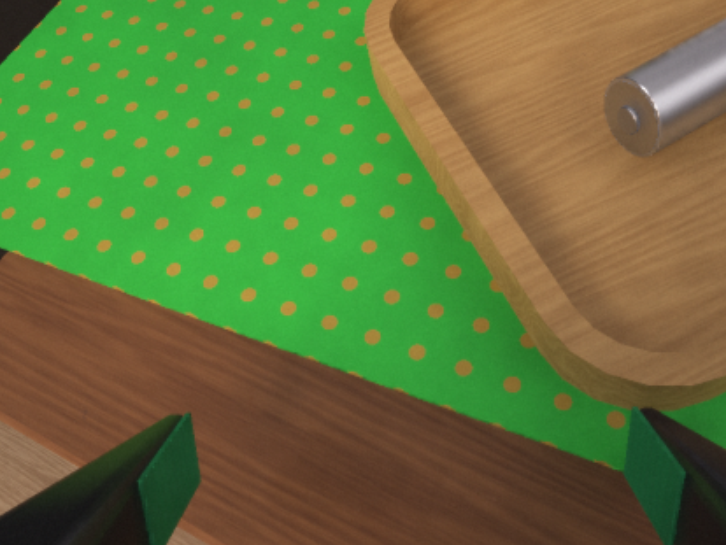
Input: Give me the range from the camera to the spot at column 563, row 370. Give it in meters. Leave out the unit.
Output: 0.130
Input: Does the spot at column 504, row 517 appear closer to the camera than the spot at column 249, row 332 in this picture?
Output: yes
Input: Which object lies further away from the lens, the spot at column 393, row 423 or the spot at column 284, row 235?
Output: spot at column 284, row 235
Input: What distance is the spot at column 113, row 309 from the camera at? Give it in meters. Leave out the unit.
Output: 0.169
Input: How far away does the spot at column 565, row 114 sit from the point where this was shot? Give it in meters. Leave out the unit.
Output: 0.170
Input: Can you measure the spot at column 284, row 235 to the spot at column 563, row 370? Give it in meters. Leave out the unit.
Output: 0.082
